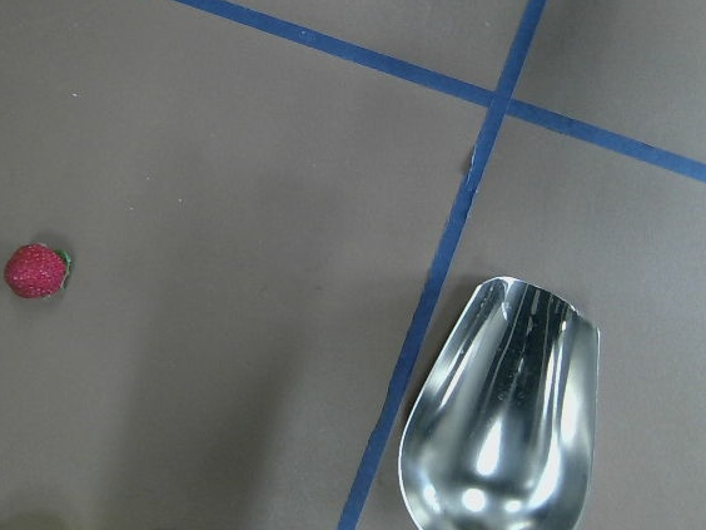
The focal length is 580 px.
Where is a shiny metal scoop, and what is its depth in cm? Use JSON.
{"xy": [505, 430], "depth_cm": 31.4}
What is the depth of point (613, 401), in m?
0.333
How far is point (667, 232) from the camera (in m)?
0.334
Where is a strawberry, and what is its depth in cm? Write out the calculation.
Position in the image: (35, 271)
Edge pixels: (29, 298), (44, 245)
Span in the image = √((44 - 29)² + (298 - 245)²) = 55 px
Real span ≈ 3.1 cm
Depth = focal length × real span / span in the image = 580 × 3.1 / 55 = 32.7 cm
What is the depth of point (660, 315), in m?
0.333
